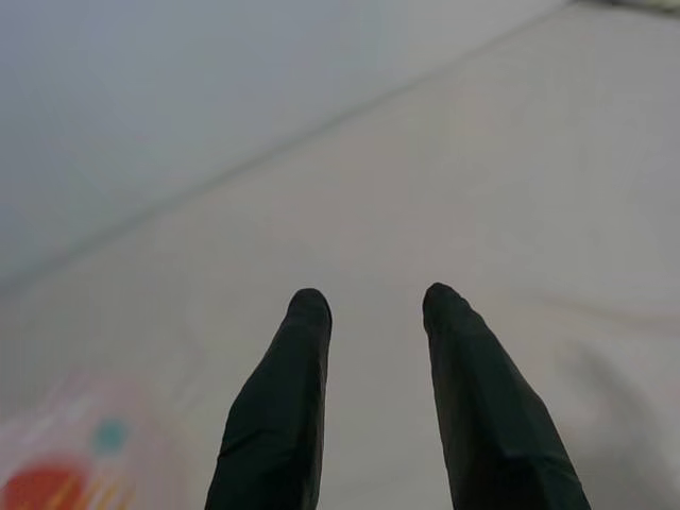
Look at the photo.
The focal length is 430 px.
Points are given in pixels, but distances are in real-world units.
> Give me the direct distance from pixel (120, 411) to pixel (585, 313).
About 475 mm.
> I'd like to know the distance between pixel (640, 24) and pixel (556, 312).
About 696 mm.
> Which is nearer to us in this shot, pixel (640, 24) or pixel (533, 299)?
Pixel (533, 299).
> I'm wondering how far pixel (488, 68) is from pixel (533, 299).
About 540 mm.
